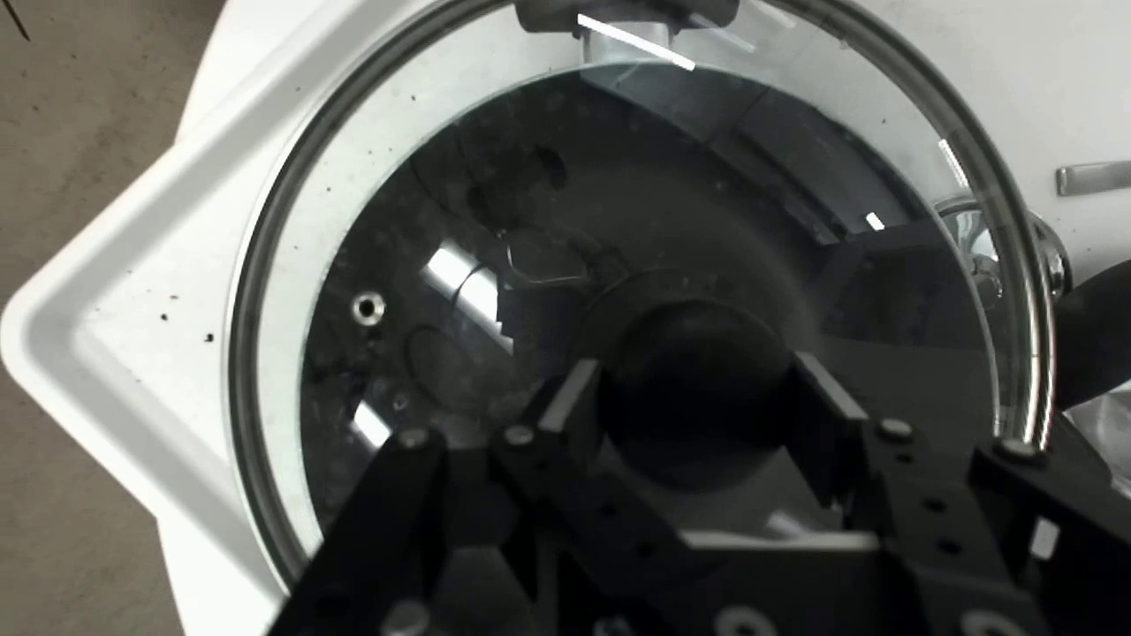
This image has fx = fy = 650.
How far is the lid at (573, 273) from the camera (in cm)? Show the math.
Physical size ≈ 25.0 cm
Endpoints: (234, 306), (1030, 229)
Apparent size = √((1030 − 234)² + (306 − 229)²) = 800 px
Depth = focal length × physical size ÷ apparent size = 650 × 25.0 ÷ 800 = 20.3 cm
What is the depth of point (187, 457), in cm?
33.2
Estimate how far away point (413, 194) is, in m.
0.203
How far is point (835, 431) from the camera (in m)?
0.132
